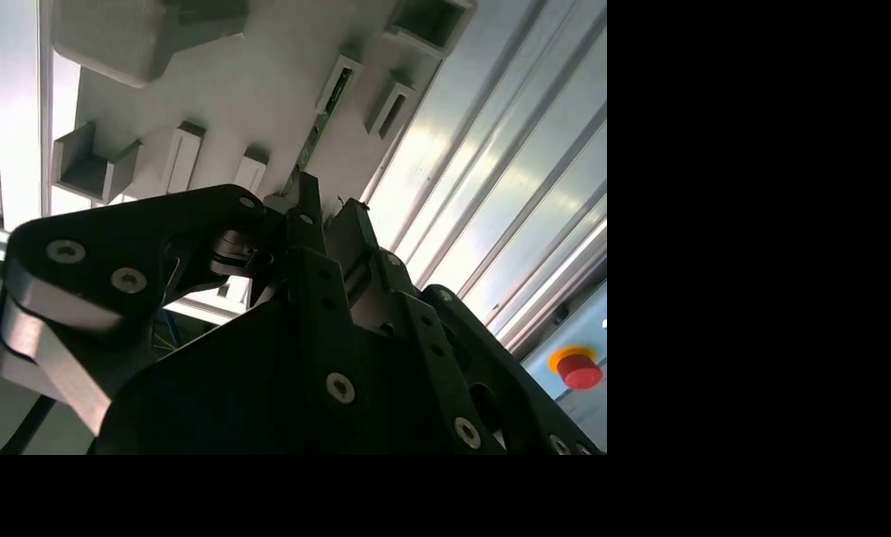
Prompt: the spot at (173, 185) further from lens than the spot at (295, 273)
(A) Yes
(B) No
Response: A

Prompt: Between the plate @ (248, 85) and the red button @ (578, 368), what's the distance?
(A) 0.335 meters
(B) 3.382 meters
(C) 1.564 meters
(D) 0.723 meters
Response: A

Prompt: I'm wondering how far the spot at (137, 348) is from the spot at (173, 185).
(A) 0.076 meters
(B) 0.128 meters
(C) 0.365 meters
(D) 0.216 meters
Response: D

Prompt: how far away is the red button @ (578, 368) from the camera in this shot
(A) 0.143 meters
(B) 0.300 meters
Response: B

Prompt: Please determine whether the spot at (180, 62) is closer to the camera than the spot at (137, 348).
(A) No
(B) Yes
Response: A

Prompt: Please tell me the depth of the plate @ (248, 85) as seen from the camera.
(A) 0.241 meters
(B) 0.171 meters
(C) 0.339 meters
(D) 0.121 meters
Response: A

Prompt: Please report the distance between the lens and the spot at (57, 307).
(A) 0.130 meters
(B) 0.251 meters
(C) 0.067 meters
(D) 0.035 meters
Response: C

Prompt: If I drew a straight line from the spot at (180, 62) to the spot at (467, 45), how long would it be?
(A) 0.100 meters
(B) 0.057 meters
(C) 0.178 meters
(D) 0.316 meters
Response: C

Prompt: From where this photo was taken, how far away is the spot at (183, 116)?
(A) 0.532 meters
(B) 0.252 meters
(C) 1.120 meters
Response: B

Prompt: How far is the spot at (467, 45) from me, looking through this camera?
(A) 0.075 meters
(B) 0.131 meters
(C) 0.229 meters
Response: C

